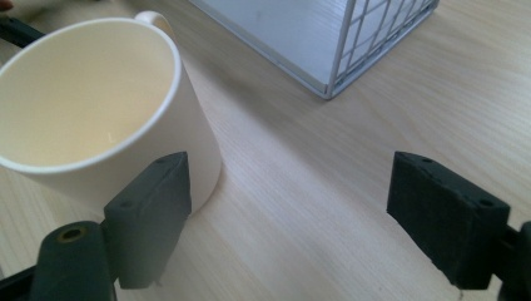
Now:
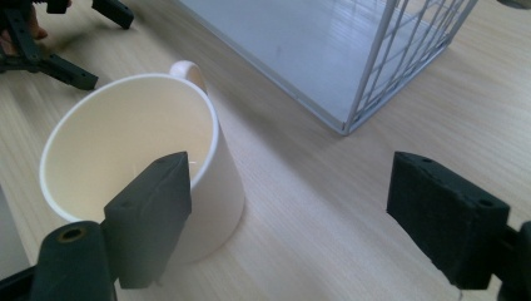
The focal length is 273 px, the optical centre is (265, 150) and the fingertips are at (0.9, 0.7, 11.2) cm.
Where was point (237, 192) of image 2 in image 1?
[213, 159]
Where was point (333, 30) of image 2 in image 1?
out of view
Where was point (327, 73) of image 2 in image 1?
[309, 37]
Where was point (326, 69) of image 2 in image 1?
[308, 33]
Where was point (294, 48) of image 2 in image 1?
[275, 13]
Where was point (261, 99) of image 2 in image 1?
[240, 66]
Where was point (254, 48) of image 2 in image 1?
[233, 13]
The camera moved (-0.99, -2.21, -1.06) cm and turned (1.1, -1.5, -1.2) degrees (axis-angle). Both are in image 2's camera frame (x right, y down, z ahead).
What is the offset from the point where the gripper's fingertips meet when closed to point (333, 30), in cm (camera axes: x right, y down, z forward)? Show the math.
Match in image 1: out of view, so can't triangulate
Estimated depth ≈ 26.9 cm
Right of the camera = (x − centre x) × depth ÷ focal length = (333 − 265) × 26.9 ÷ 273 = 6.7 cm
Down from the camera = (y − centre y) × depth ÷ focal length = (30 − 150) × 26.9 ÷ 273 = -11.8 cm
Offset = (right, down, depth) − fingertips = (6.7, -11.8, 26.9) − (0.9, 0.7, 11.2) = (5.8, -12.5, 15.7) cm
Between the fingers? no
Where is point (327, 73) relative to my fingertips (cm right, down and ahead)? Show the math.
Match in image 1: (309, 37)
Lens distortion: small
With the camera's turn undone = (309, 37) rotated by (-1.1, 1.5, 1.2) degrees = (318, 44)
Parallax in y = 44 − 73 = -29 px
Pixels from centre = 44 − 150 = -106 px
Depth = (focal length × move down − pixels from centre × move ahead) ÷ parallax = (273 × (-2.21) − (-106) × (-1.06)) ÷ (-29) = (-603.33 − 112.36) ÷ (-29) = -715.69 ÷ (-29) = 24.7 cm
Right of the camera = (x − centre x) × depth ÷ focal length = (327 − 265) × 24.7 ÷ 273 = 5.6 cm
Down from the camera = (y − centre y) × depth ÷ focal length = (73 − 150) × 24.7 ÷ 273 = -7.0 cm
Offset = (right, down, depth) − fingertips = (5.6, -7.0, 24.7) − (0.9, 0.7, 11.2) = (4.7, -7.7, 13.5) cm
Between the fingers? no
